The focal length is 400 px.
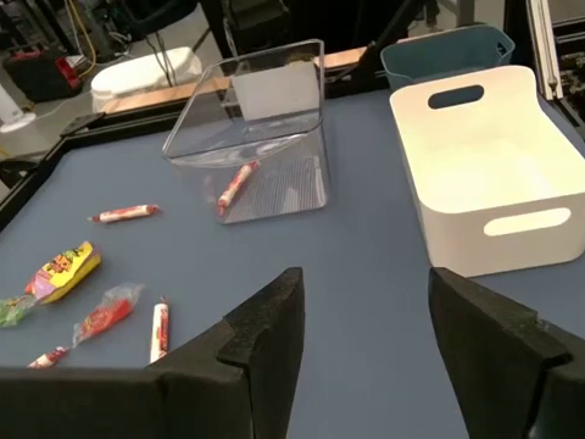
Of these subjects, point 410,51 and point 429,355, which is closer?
point 429,355

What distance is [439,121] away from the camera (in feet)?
1.331

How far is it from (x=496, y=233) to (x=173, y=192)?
39.3cm

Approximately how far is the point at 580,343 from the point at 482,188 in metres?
0.346

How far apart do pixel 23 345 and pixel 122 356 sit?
115 mm

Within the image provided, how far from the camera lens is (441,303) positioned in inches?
3.61

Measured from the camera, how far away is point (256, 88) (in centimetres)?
54.6

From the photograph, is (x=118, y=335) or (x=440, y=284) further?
(x=118, y=335)

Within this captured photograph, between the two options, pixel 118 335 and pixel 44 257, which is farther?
pixel 44 257

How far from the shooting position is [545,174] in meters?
0.338

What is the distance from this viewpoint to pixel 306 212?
0.421 meters

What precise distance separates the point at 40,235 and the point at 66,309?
0.541ft

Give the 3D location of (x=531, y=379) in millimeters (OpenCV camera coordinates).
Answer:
(37, 25, 57)

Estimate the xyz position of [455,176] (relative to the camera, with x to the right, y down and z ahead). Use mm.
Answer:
(170, -45, 397)

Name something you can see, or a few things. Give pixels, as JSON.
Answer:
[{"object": "clear tray", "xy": [257, 139]}]

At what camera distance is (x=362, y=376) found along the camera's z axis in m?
0.275

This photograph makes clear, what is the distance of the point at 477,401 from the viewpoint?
0.075 m

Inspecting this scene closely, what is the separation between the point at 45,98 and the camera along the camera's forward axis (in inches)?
148.75
